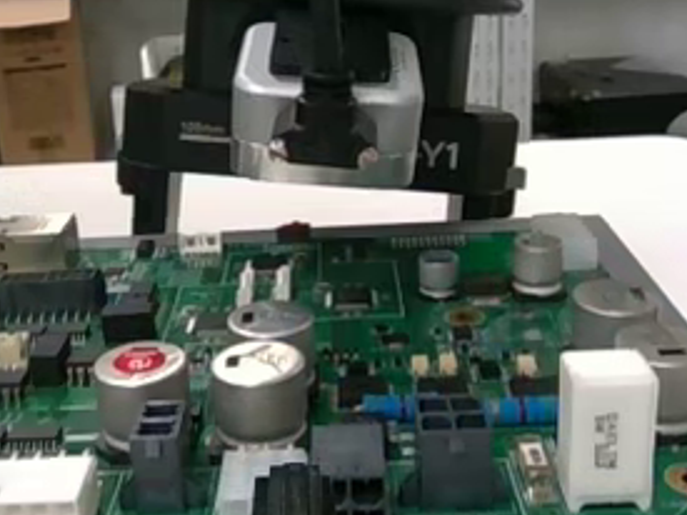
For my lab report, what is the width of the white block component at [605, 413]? 0.015 meters, roughly.
